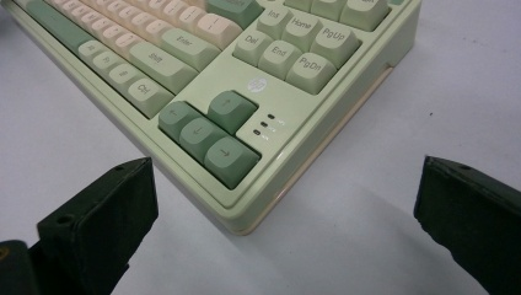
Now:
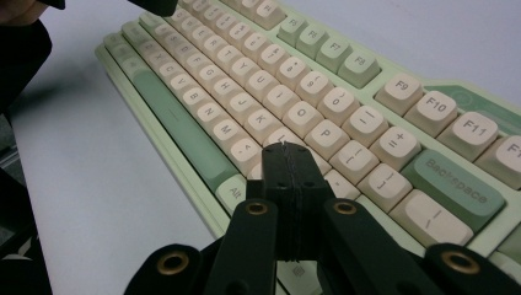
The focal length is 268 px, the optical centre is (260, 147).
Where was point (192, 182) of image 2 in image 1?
[63, 55]
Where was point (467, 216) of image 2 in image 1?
[233, 15]
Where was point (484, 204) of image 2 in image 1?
[242, 6]
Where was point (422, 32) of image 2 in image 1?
out of view
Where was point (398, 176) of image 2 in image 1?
[198, 9]
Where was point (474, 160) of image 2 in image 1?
out of view
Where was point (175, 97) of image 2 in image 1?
[60, 13]
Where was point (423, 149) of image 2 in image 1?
out of view
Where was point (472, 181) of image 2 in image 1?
out of view
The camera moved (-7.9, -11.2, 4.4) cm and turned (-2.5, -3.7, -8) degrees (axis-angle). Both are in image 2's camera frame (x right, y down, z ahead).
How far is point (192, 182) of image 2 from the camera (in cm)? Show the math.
In image 1: (63, 55)
Lens distortion: small
Without the rotation = (63, 55) rotated by (2.5, 3.7, 8) degrees = (100, 21)
Disparity in y = 21 - 182 = -161 px
Pixels from centre = 21 - 147 = -126 px
Depth = (focal length * move down - pixels from centre * move ahead) / disparity = (268 * (-11.2) - (-126) * 4.4) / (-161) = (-3001.6 - (-554.4)) / (-161) = -2447.2 / (-161) = 15.2 cm
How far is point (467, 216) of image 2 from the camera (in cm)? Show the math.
In image 1: (233, 15)
Lens distortion: small
Without the rotation = (233, 15) rotated by (2.5, 3.7, 8) degrees = (270, -1)
Disparity in y = -1 - 216 = -217 px
Pixels from centre = -1 - 147 = -148 px
Depth = (focal length * move down - pixels from centre * move ahead) / disparity = (268 * (-11.2) - (-148) * 4.4) / (-217) = (-3001.6 - (-651.2)) / (-217) = -2350.4 / (-217) = 10.8 cm
